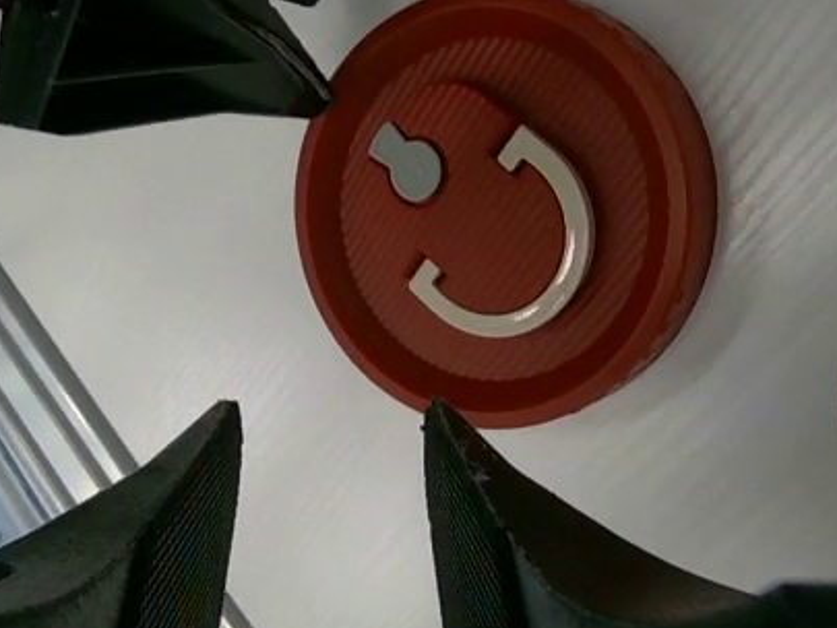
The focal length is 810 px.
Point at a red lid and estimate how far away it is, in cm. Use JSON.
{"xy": [443, 265], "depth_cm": 22.0}
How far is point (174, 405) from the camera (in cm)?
31.9
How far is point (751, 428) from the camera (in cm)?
19.2
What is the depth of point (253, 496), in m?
0.30
